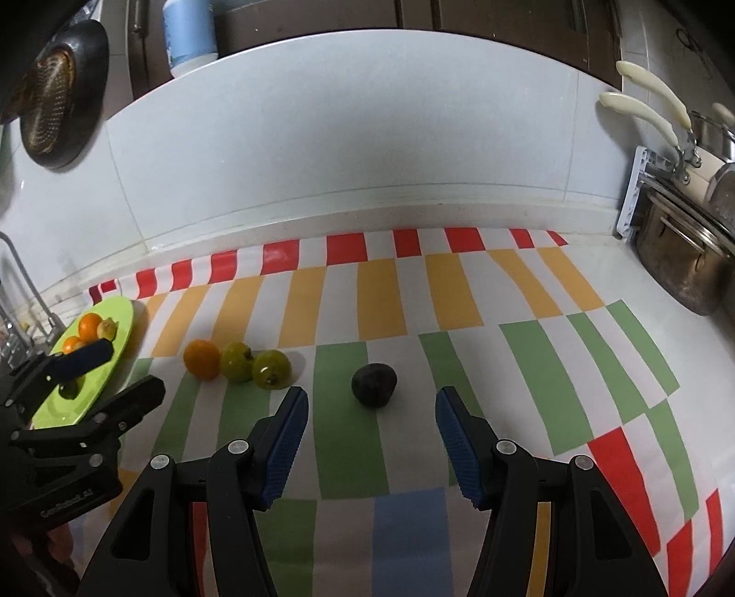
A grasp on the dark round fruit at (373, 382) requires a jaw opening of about 1.0 inches.
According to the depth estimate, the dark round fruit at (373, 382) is 6.4 inches from the camera.
